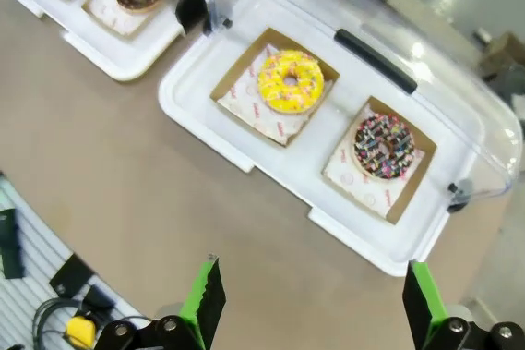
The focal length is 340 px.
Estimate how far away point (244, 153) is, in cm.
44.6
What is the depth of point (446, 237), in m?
0.50
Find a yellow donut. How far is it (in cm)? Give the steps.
Location: (286, 99)
Endpoints: (257, 81), (323, 81)
Apparent size = 323 − 257 = 66 px
True size ≈ 9.3 cm
Distance = focal length × true size / apparent size = 340 × 9.3 / 66 = 47.9 cm
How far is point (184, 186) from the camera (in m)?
0.45
